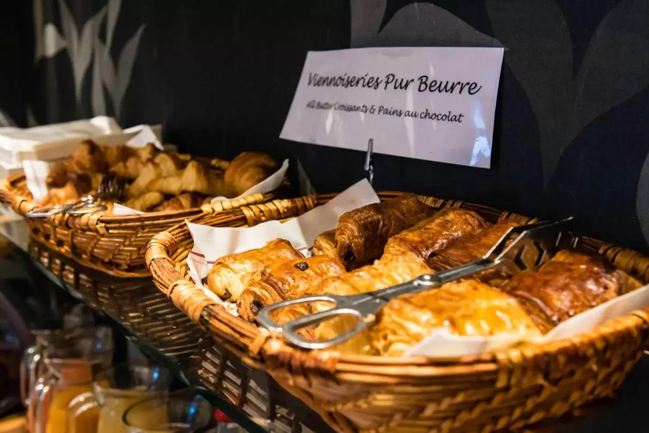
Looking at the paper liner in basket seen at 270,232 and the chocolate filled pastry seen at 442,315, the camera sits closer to the chocolate filled pastry.
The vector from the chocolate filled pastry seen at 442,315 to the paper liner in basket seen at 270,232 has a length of 274 mm.
